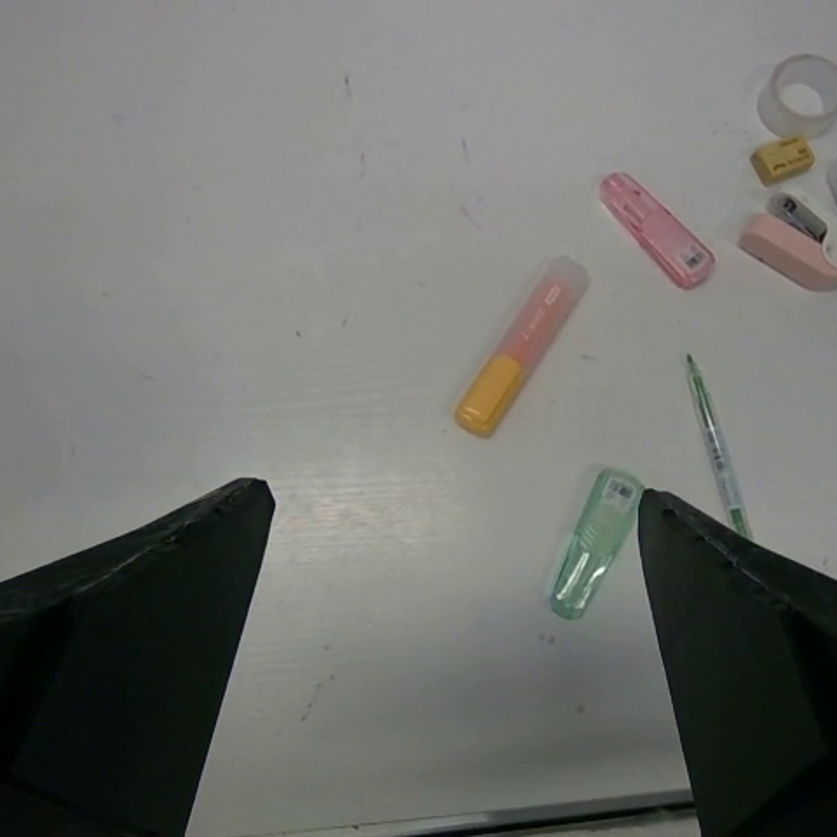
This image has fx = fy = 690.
the teal pen left/right from fingers: 141 millimetres right
the teal pen offset from the fingertips along pointing direction: 159 millimetres
